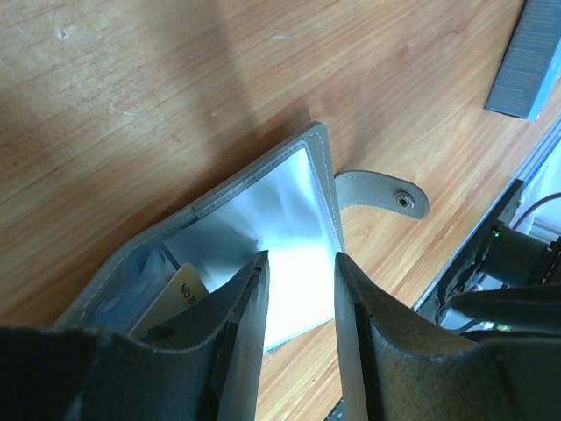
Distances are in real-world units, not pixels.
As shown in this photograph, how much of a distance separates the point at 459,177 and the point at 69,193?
29.6cm

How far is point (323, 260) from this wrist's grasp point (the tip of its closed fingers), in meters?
0.024

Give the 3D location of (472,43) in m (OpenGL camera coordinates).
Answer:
(0.119, 0.103, -0.227)

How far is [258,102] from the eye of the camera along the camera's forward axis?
12.9 cm

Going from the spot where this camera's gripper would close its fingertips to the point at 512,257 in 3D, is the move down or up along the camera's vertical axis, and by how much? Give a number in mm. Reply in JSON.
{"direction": "down", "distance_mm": 33}

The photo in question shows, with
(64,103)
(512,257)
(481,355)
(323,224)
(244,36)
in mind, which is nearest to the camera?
(481,355)

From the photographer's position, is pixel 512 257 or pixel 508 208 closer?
pixel 512 257

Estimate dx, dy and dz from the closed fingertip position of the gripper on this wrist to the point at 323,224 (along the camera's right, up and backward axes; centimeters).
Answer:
(1.0, 1.3, -1.1)

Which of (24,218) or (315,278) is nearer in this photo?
(24,218)

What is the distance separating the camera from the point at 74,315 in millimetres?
105

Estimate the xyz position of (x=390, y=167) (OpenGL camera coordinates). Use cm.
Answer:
(6.4, 2.5, -21.6)

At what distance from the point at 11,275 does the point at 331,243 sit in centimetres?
11.4

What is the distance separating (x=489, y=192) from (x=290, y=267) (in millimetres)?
331

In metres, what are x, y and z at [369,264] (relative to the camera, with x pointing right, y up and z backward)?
(0.060, -0.036, -0.249)

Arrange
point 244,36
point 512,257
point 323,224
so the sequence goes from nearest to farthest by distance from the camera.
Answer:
point 244,36
point 323,224
point 512,257

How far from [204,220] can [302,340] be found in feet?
0.430

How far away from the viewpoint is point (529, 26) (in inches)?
10.10

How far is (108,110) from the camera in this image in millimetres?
97

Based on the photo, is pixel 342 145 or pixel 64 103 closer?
pixel 64 103

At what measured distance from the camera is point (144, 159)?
10.9 centimetres

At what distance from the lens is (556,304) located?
0.365ft

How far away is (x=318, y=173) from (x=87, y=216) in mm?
80

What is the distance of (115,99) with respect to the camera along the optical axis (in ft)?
0.320

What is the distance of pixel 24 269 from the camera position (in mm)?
99

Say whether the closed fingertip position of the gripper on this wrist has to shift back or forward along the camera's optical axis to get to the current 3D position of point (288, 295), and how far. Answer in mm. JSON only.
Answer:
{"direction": "forward", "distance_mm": 20}

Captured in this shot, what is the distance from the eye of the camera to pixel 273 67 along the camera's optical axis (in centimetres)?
12.8

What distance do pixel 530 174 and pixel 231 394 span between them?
0.595 meters
